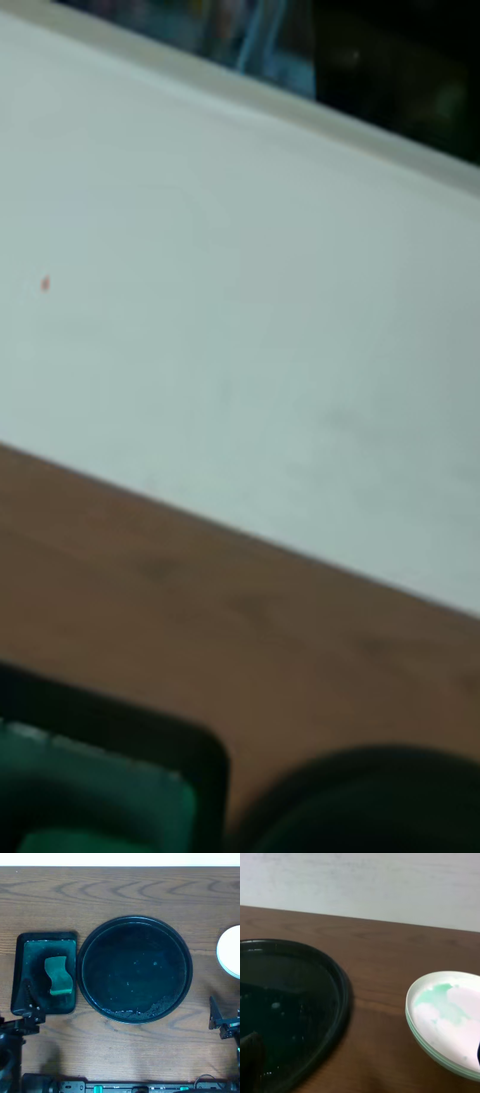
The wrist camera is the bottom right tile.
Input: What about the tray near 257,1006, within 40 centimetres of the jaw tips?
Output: yep
